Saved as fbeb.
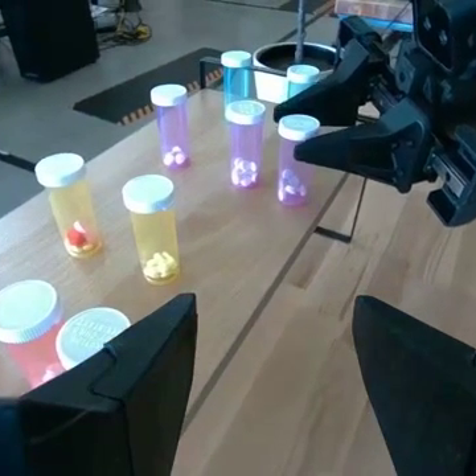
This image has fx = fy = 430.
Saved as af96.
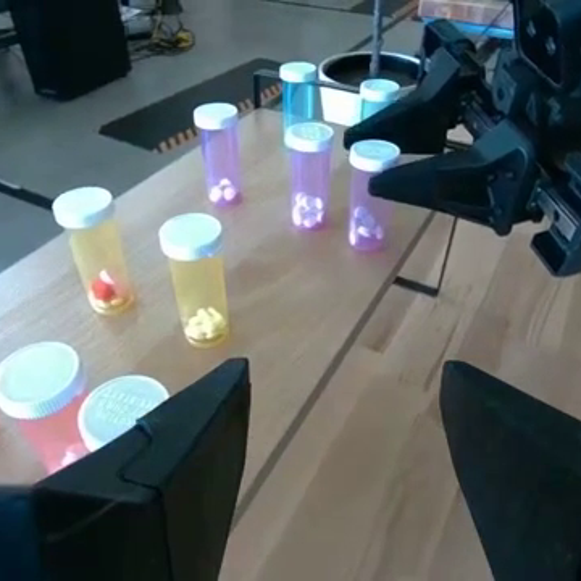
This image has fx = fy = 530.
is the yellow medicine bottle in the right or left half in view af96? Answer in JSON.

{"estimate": "left"}

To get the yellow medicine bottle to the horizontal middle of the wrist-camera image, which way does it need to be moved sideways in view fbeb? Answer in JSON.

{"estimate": "right"}

